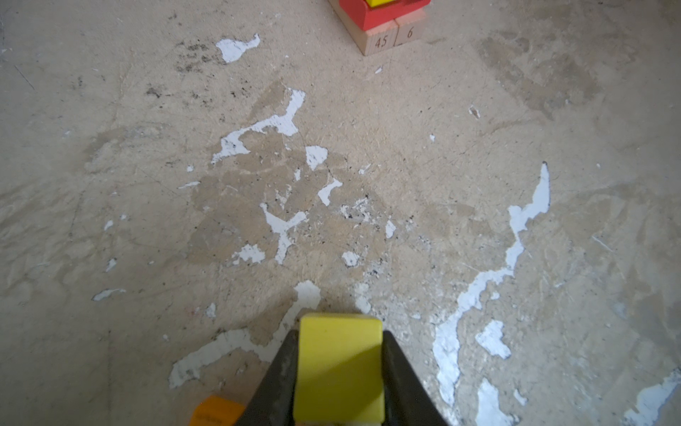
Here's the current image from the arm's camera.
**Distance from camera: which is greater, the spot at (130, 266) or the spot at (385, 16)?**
the spot at (385, 16)

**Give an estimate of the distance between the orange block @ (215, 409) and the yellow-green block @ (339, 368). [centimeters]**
5 centimetres

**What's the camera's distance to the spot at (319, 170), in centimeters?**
14 centimetres

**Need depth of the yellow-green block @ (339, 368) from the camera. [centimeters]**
8 centimetres

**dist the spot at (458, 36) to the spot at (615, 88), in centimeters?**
12 centimetres

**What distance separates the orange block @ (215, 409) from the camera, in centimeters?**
9 centimetres

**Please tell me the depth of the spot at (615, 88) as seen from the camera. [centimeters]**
18 centimetres

